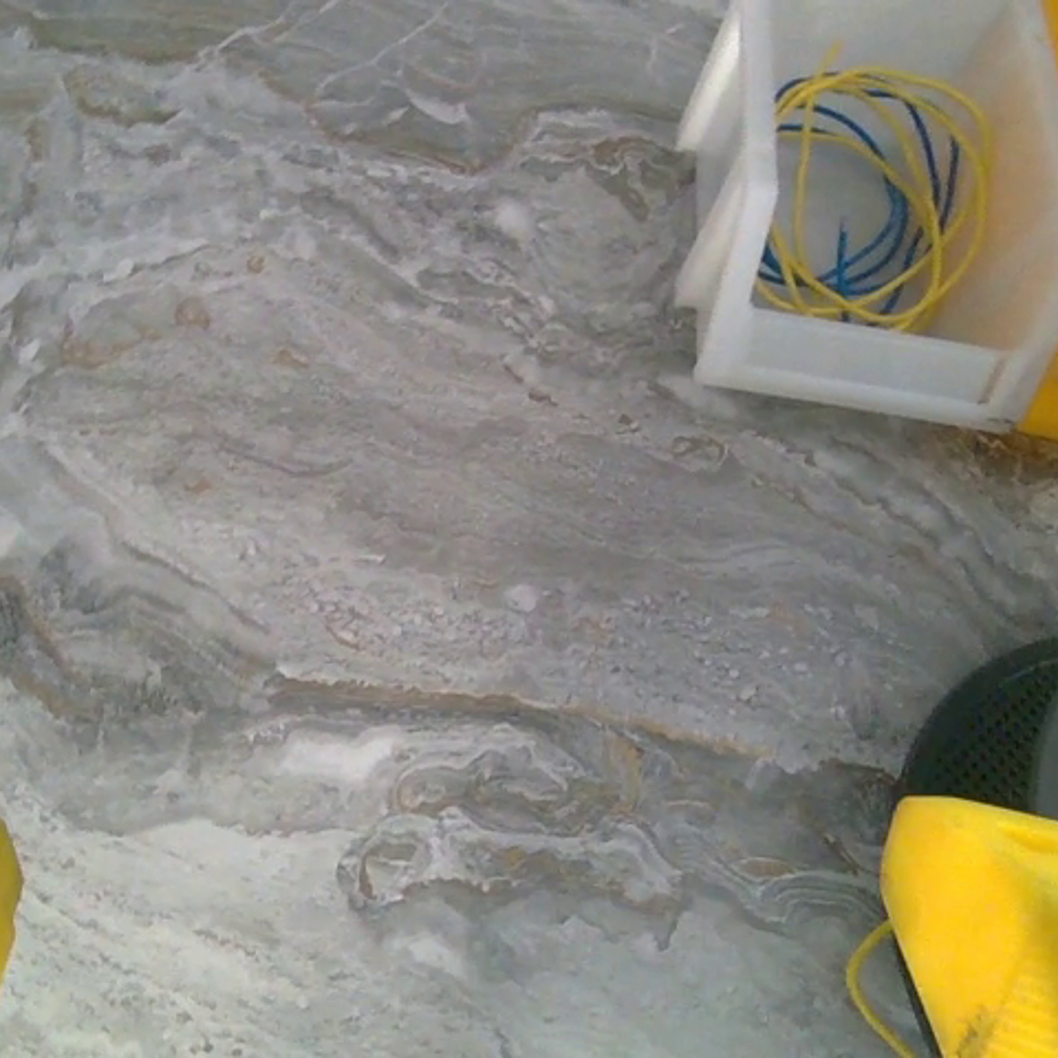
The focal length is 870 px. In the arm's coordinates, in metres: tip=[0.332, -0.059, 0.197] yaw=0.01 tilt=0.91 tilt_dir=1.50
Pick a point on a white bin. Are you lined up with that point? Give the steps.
White bin: pixel (973, 369)
Where the gripper would land if it went straight down: (378, 921)
Offset right in the picture ~ 0.205 m
Offset up in the picture ~ 0.179 m
Picture right, in the arm's axes = (cos(yaw), sin(yaw)) = (cos(0.01), sin(0.01)) = (1.000, 0.010)
Picture up, in the arm's axes = (-sin(yaw), cos(yaw)) = (-0.010, 1.000)
Move = offset right * picture right + offset up * picture up = 0.205 * (1.000, 0.010) + 0.179 * (-0.010, 1.000) = (0.203, 0.181) m
Target = tip + move = (0.332, -0.059) + (0.203, 0.181) = (0.535, 0.122) m
Distance to move = sqrt(0.203**2 + 0.181**2) = 0.272 m
Lined up (within 0.02 m)? 0.272 >= 0.02, so no
